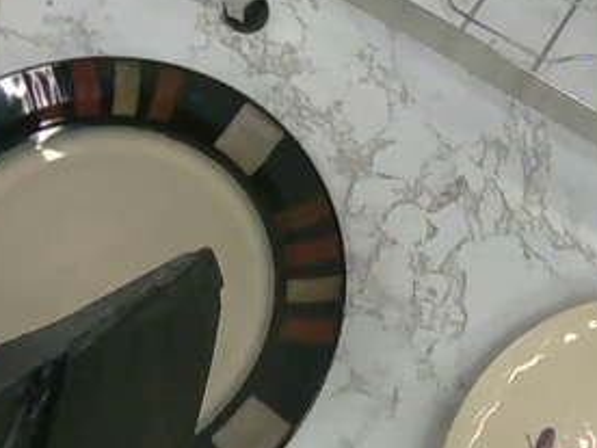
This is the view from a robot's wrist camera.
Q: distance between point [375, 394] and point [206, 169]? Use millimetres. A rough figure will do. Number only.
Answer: 134
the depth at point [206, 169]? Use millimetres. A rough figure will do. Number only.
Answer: 423
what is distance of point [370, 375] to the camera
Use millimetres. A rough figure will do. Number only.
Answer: 404
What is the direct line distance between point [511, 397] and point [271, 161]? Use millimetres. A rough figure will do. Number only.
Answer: 159
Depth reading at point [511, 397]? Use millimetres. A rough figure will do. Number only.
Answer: 392
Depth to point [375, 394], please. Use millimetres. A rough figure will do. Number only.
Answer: 402
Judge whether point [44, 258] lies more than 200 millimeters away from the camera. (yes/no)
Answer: yes
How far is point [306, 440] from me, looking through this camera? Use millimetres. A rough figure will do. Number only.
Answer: 398
